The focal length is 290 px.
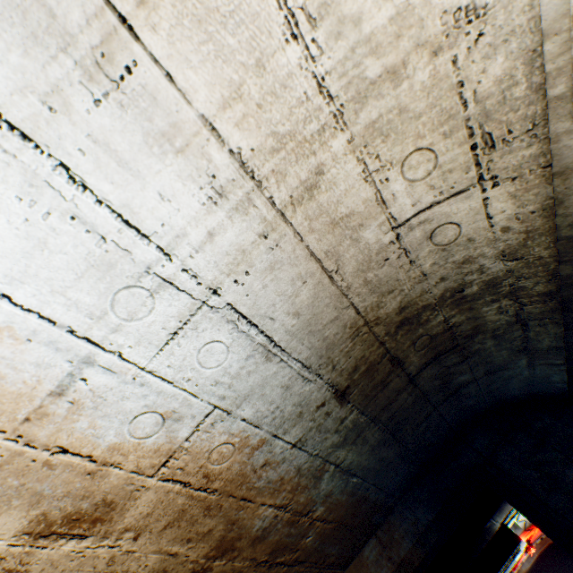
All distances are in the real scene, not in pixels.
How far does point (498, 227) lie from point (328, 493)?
1.67 metres

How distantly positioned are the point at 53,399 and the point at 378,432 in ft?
5.37

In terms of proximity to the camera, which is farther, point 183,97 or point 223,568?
point 223,568

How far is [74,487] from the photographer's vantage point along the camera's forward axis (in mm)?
942

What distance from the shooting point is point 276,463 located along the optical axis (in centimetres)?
138

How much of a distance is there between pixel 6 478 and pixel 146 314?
24.2 inches

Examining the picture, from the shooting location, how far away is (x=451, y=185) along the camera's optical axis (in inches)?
40.0

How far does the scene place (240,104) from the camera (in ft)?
2.54

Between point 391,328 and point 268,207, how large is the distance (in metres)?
0.89

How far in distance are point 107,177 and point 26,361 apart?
53 cm

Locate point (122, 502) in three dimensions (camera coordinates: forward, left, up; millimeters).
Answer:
(1046, 600, -789)

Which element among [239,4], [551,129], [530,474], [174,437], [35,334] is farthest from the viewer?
[530,474]

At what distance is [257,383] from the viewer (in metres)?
1.17

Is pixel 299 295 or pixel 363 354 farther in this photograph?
pixel 363 354

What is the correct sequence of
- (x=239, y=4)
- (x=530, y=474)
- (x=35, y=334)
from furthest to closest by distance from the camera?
(x=530, y=474) > (x=35, y=334) > (x=239, y=4)

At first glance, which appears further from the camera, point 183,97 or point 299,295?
point 299,295

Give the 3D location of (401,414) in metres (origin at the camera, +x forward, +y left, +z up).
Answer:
(1.79, -0.72, -0.80)

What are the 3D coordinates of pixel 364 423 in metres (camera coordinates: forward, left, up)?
(1.64, -0.45, -0.78)

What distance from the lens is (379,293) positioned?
4.18 feet

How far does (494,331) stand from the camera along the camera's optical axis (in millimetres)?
1588

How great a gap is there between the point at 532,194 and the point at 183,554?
2.03 m

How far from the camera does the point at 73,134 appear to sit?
0.66m

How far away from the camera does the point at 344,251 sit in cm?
111
